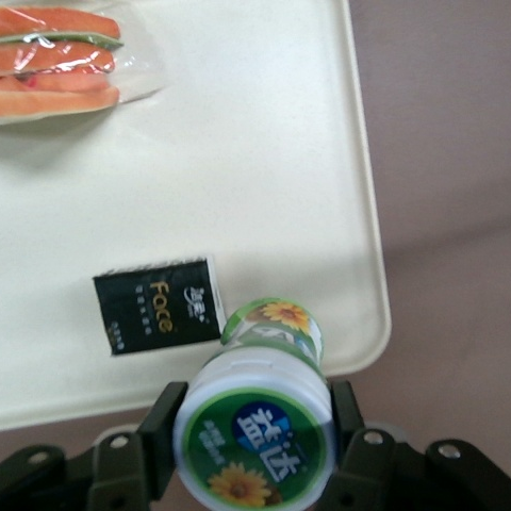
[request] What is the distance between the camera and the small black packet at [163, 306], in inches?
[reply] about 10.0 in
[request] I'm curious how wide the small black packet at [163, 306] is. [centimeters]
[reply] about 5.2 cm
